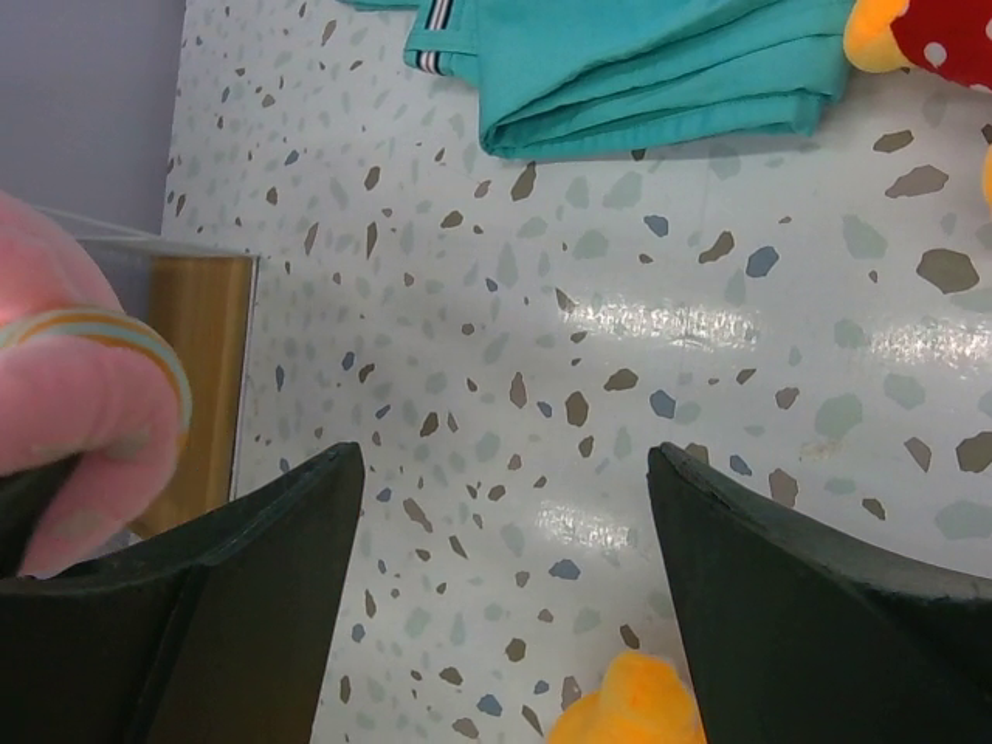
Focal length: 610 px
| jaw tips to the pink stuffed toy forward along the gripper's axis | 43 millimetres |
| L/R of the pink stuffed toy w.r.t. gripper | Left |
